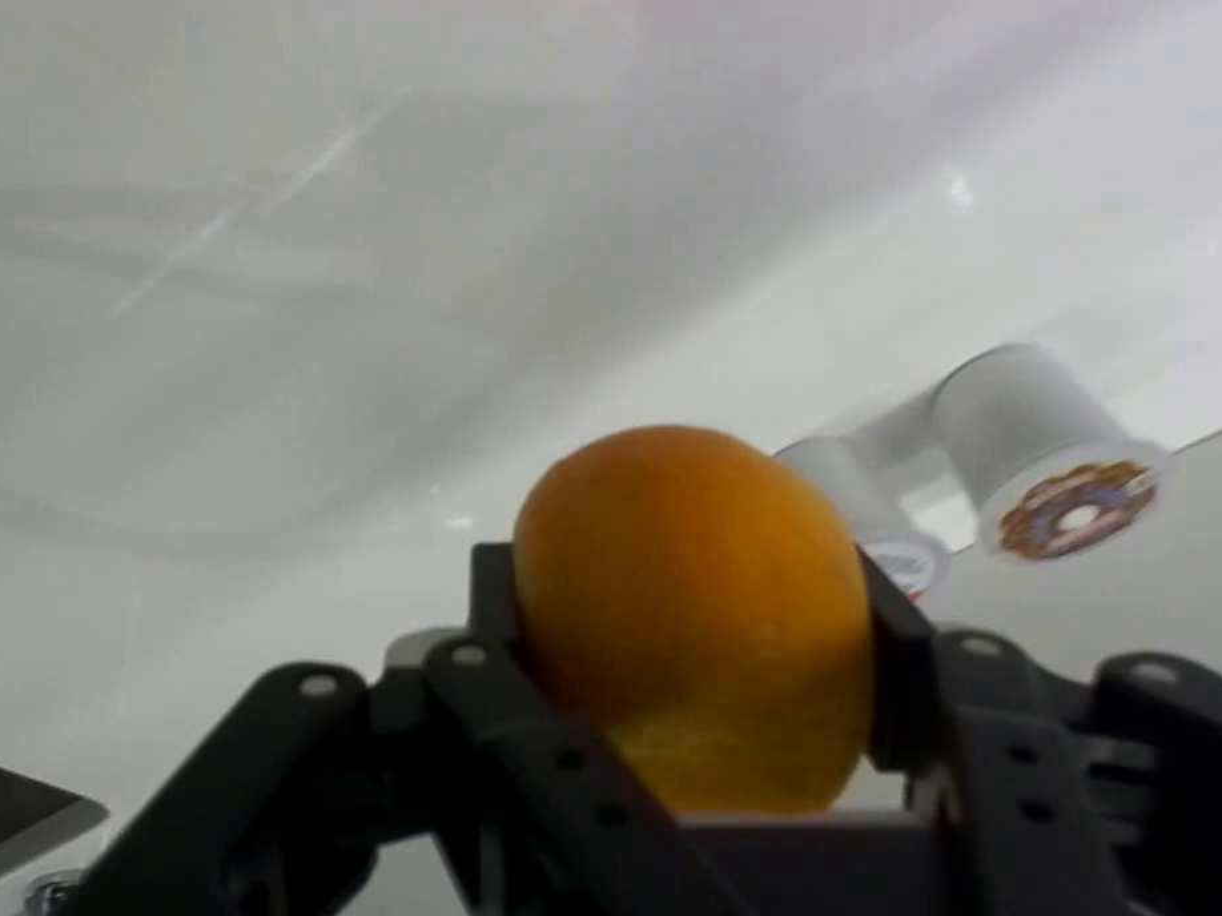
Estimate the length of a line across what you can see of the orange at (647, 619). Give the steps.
Actual span ≈ 4.9 cm
Opposite edges: (522, 619), (868, 619)
Apparent span = 868 - 522 = 346 px
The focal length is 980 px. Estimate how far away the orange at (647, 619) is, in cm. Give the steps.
Depth = focal length × actual span / apparent span = 980 × 4.9 / 346 = 13.9 cm
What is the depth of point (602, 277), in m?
0.241
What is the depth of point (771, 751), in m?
0.132
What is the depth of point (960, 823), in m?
0.087
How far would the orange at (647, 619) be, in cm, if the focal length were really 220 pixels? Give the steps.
Depth = focal length × actual span / apparent span = 220 × 4.9 / 346 = 3.1 cm
